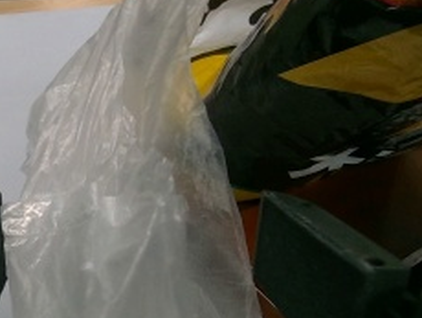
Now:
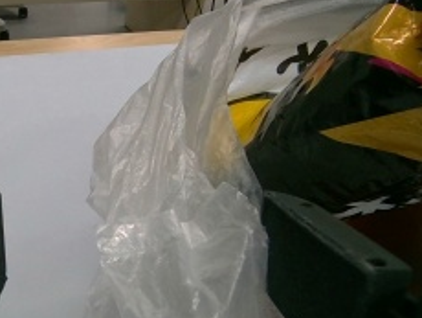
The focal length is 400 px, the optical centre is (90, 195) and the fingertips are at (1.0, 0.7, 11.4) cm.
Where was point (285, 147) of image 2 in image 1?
[242, 97]
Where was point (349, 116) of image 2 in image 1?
[310, 53]
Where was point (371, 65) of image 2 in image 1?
out of view
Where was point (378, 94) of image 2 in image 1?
[342, 23]
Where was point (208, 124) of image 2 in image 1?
[162, 78]
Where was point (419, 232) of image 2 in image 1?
[391, 191]
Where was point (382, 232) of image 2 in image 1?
[351, 192]
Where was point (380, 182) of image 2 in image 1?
[346, 131]
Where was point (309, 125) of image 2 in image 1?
[267, 69]
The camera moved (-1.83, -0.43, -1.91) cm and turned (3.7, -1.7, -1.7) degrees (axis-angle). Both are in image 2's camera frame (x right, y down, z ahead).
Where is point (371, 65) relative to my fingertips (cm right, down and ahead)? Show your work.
Same point in image 1: out of view, so can't triangulate
Estimated depth ≈ 13.0 cm
Right of the camera ≈ 9.3 cm
Down from the camera ≈ -4.3 cm
Offset = (right, down, depth) - fingertips = (9.3, -4.3, 13.0) - (1.0, 0.7, 11.4) = (8.3, -5.0, 1.6) cm
Would the fingertips close on that exact spot? no
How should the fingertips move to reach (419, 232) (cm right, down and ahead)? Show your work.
Same point in image 1: (391, 191)
Lens distortion: small
Without the rotation = (391, 191) rotated by (-3.7, 1.7, 1.7) degrees = (410, 226)
Parallax in x = 410 - 419 = -9 px, too small to triangulate
Estimated depth ≈ 20.1 cm
Right of the camera ≈ 16.7 cm
Down from the camera ≈ 1.9 cm
Offset = (right, down, depth) - fingertips = (16.7, 1.9, 20.1) - (1.0, 0.7, 11.4) = (15.7, 1.2, 8.7) cm
Would the fingertips close on that exact spot? no
